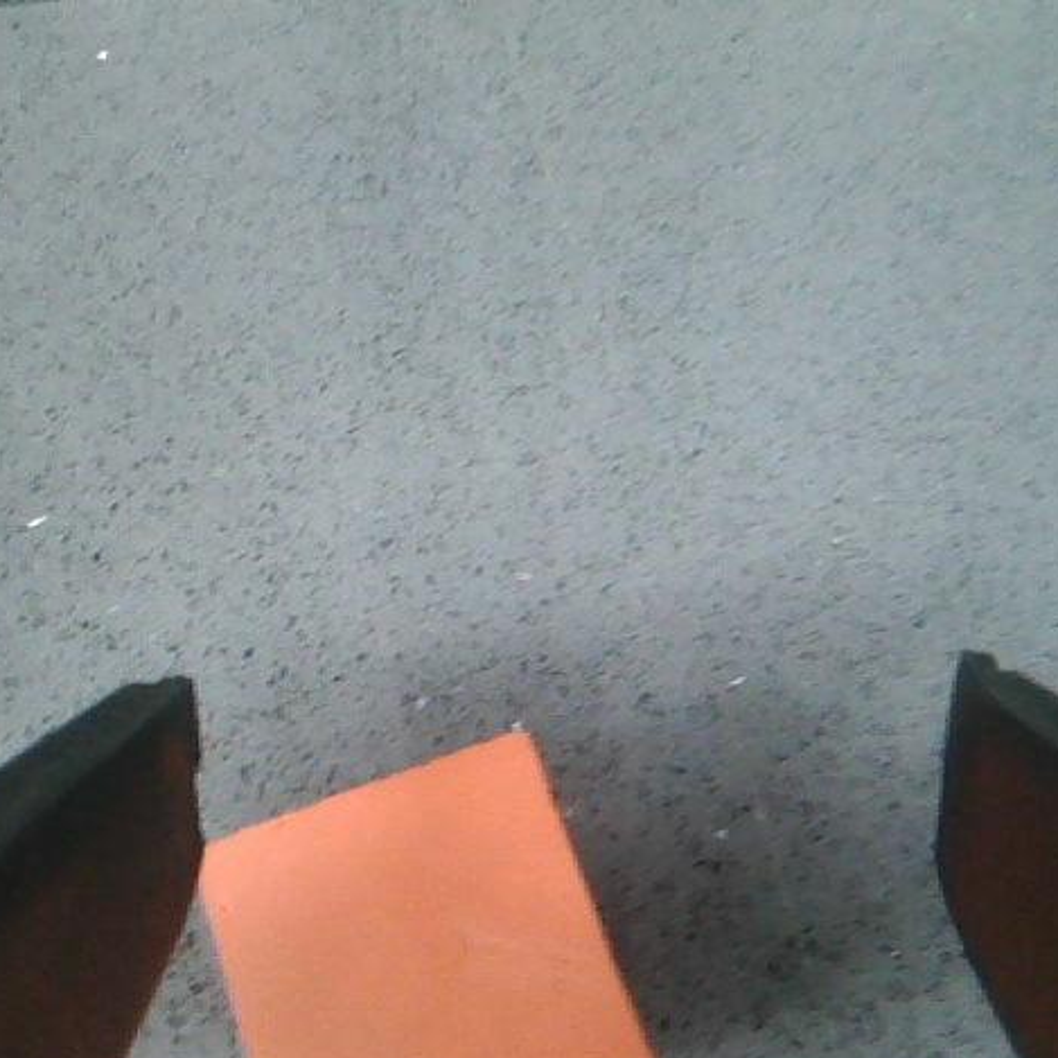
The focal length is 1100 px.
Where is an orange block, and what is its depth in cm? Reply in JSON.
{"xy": [409, 930], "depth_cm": 17.9}
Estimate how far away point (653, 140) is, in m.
0.366
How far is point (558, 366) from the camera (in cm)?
31.5
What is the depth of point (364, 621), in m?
0.271
